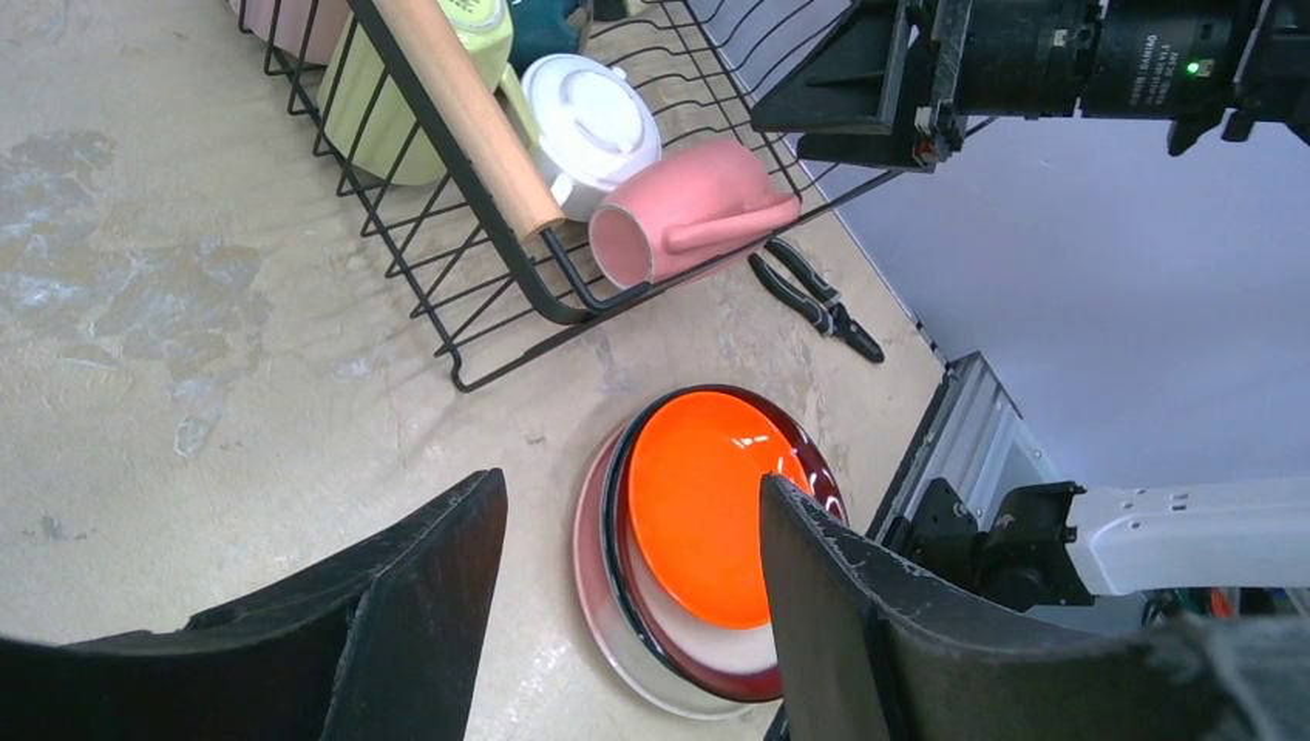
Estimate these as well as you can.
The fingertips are 0.255 metres off the table.
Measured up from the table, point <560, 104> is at 0.074 metres.
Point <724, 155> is 0.123 metres above the table.
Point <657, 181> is 0.110 metres above the table.
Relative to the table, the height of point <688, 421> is 0.043 metres.
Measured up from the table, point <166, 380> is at 0.000 metres.
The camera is 0.380 metres above the table.
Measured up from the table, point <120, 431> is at 0.000 metres.
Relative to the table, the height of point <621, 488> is 0.047 metres.
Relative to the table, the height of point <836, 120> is 0.213 metres.
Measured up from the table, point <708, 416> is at 0.044 metres.
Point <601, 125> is 0.077 metres above the table.
